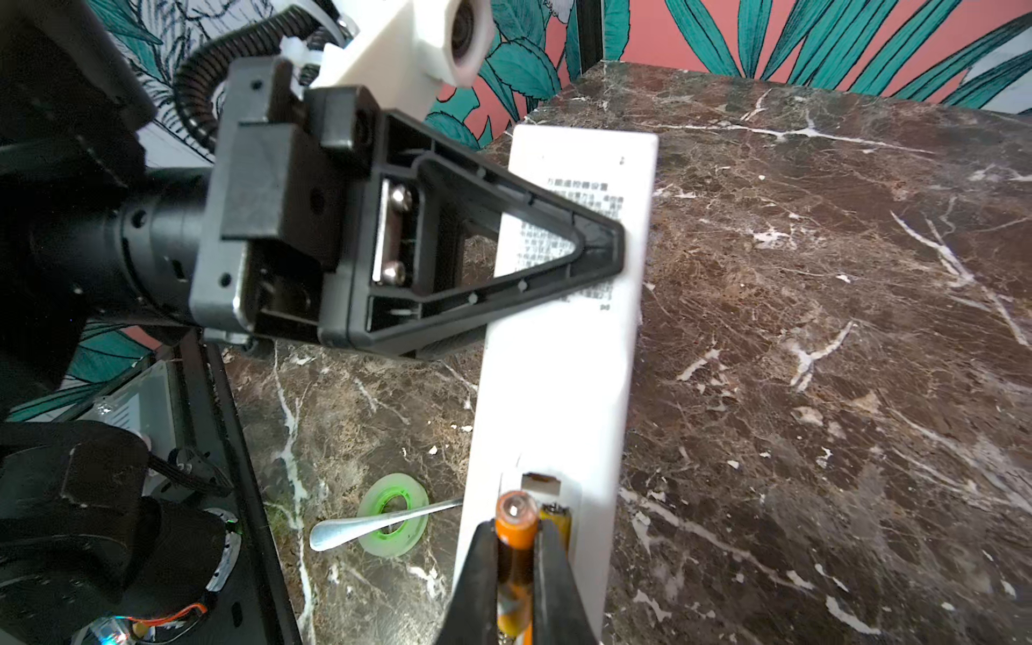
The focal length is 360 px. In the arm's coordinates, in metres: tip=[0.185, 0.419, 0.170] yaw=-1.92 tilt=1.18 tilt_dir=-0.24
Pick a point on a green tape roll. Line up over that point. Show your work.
Green tape roll: at (395, 543)
Where the gripper would land: (507, 540)
Error right in the image ≈ -0.118 m
Error up in the image ≈ 0.036 m
Image right, in the arm's axes = (cos(yaw), sin(yaw)) = (cos(-1.92), sin(-1.92)) = (-0.342, -0.940)
Image up, in the arm's axes = (-sin(yaw), cos(yaw)) = (0.940, -0.342)
Move = error right × image right + error up × image up = -0.118 × (-0.342, -0.940) + 0.036 × (0.940, -0.342) = (0.074, 0.099) m
Target = tip + move = (0.185, 0.419) + (0.074, 0.099) = (0.259, 0.518) m
Distance to move = √(0.074² + 0.099²) = 0.124 m
Lined up to begin with (within 0.02 m)? 0.124 ≥ 0.02, so no
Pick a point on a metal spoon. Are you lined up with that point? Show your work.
Metal spoon: at (335, 531)
Where the gripper would land: (507, 540)
Error right in the image ≈ -0.157 m
Error up in the image ≈ 0.041 m
Image right, in the arm's axes = (cos(yaw), sin(yaw)) = (cos(-1.92), sin(-1.92)) = (-0.342, -0.940)
Image up, in the arm's axes = (-sin(yaw), cos(yaw)) = (0.940, -0.342)
Move = error right × image right + error up × image up = -0.157 × (-0.342, -0.940) + 0.041 × (0.940, -0.342) = (0.092, 0.134) m
Target = tip + move = (0.185, 0.419) + (0.092, 0.134) = (0.277, 0.553) m
Distance to move = √(0.092² + 0.134²) = 0.163 m
Lined up (within 0.02 m)? 0.163 ≥ 0.02, so no
